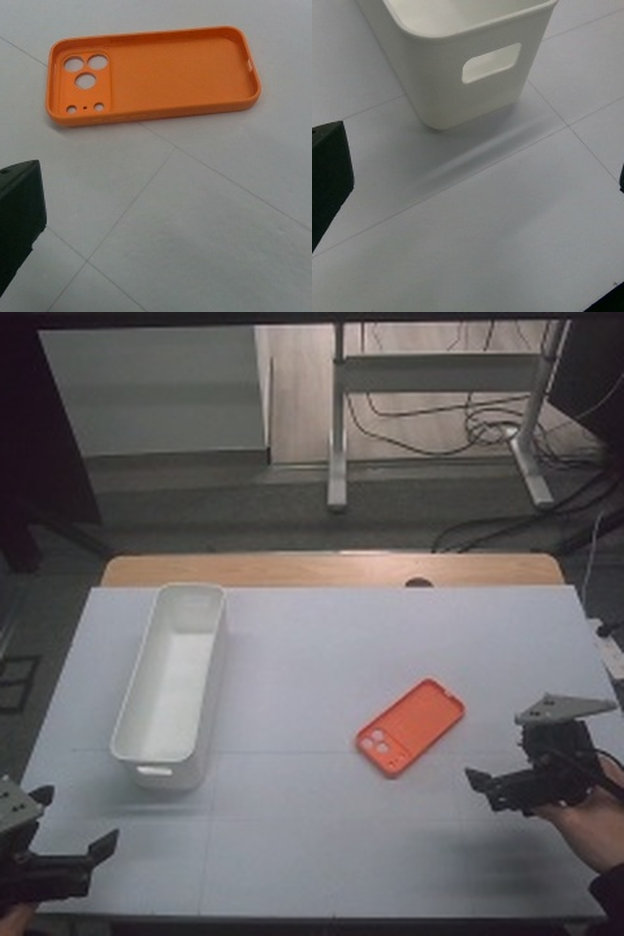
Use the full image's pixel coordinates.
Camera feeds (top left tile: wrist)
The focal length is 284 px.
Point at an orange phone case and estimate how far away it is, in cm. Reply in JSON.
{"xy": [152, 74], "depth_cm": 22.1}
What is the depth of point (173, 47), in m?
0.232
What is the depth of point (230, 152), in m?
0.193
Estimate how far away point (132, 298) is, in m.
0.160
